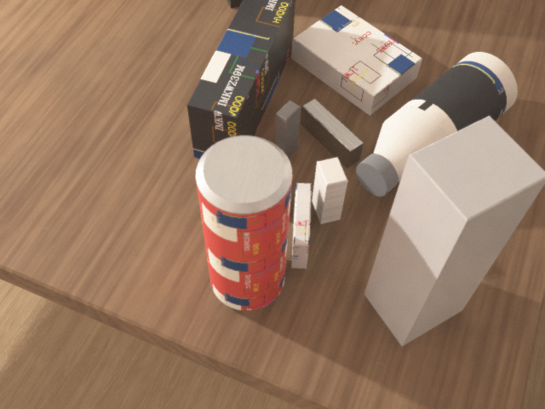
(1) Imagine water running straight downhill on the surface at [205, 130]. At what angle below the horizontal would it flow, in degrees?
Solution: 90°
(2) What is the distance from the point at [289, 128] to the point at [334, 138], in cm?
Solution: 4 centimeters
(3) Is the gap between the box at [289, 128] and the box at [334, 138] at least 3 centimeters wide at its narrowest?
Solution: nope
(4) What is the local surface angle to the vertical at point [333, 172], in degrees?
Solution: 90°
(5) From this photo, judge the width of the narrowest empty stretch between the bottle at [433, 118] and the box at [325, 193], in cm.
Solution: 2 centimeters
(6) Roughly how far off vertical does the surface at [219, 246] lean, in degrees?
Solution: 0°
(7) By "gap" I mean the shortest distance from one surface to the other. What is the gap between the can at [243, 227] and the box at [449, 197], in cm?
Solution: 6 centimeters
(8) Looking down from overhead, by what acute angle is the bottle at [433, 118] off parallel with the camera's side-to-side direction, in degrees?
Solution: 44°
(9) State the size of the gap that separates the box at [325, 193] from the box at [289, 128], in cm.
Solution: 4 centimeters
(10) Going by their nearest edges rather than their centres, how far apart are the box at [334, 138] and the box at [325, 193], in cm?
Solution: 3 centimeters
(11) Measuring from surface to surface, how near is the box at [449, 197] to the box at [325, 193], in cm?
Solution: 6 centimeters
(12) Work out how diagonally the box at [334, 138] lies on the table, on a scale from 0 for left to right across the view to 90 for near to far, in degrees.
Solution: 51°
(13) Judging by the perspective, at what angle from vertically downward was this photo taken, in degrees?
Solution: 33°
